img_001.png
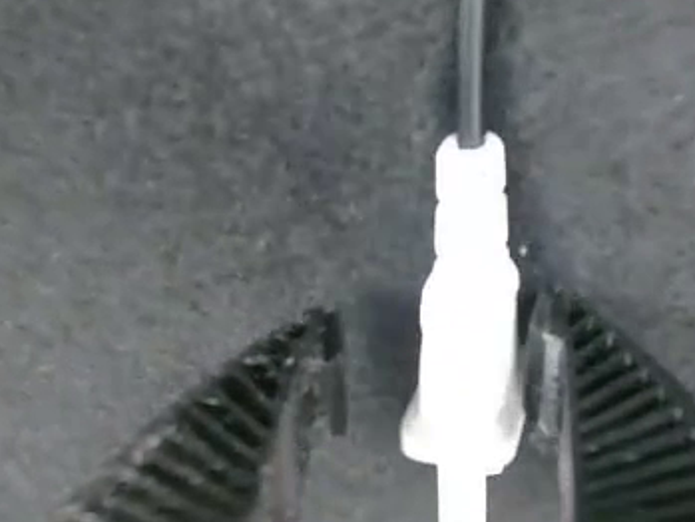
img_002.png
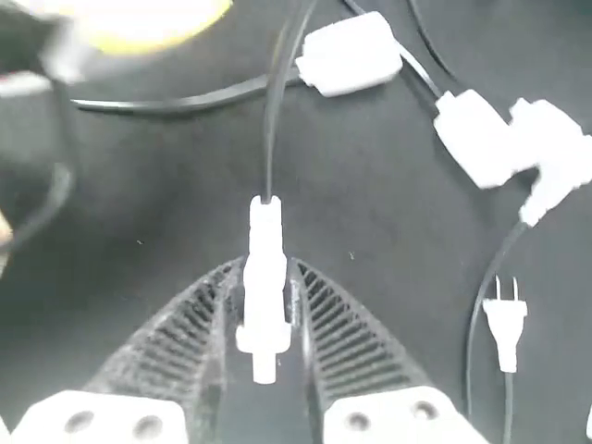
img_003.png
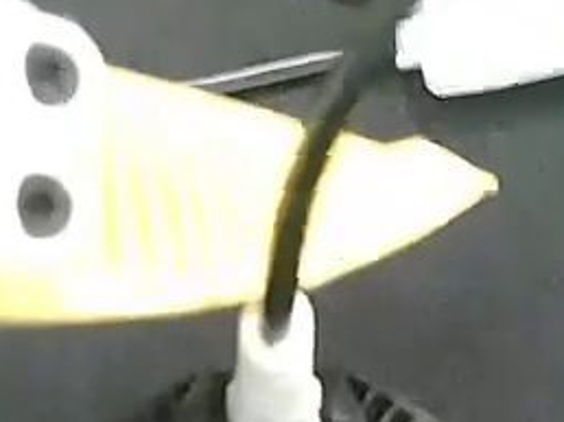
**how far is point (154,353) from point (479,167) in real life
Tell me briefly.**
Straight line: 0.093 metres.

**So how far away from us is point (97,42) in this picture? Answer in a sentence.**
Point (97,42) sits about 0.236 metres away.

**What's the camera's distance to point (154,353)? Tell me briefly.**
Roughly 0.225 metres.

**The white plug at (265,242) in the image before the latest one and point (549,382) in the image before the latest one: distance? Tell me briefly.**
Looks like 0.242 metres.

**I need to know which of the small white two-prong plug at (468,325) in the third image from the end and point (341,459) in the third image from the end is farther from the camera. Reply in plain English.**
Point (341,459) in the third image from the end, by depth.

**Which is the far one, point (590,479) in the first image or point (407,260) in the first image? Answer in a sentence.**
Point (407,260) in the first image is further.

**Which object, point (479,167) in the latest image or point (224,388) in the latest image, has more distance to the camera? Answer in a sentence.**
Point (479,167) in the latest image sits farther back.

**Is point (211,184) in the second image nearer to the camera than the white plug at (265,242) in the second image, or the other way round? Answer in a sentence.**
The white plug at (265,242) in the second image is in front.

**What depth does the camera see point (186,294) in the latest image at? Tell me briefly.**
Roughly 0.100 metres.

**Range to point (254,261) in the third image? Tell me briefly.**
Estimated at 0.108 metres.

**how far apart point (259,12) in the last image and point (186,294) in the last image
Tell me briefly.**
Around 0.157 metres, point to point.

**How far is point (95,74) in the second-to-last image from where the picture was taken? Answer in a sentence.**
The camera is 0.233 metres from point (95,74) in the second-to-last image.

